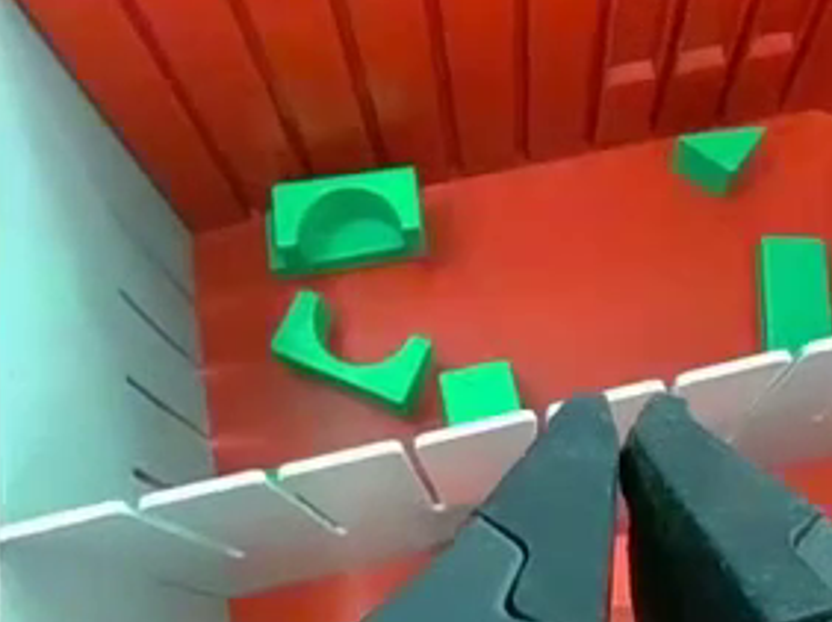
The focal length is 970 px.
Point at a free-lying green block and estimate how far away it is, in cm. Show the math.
Position in the image: (479, 387)
Edges: (444, 399), (513, 384)
Apparent size = sqrt((513 - 444)^2 + (399 - 384)^2) = 71 px
Physical size ≈ 2.2 cm
Distance from the camera = focal length * physical size / apparent size = 970 * 2.2 / 71 = 30.1 cm
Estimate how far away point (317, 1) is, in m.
0.256
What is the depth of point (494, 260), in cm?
34.2
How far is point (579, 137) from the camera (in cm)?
34.9
